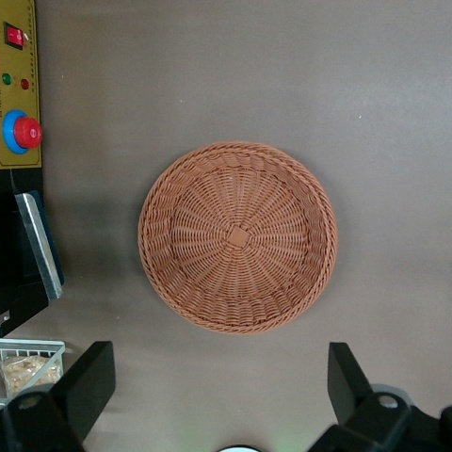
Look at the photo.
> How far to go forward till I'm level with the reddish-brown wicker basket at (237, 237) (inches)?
16.3
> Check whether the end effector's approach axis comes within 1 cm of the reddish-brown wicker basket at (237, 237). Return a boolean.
false
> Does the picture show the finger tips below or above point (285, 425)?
above
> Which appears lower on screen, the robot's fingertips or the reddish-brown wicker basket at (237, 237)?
the robot's fingertips
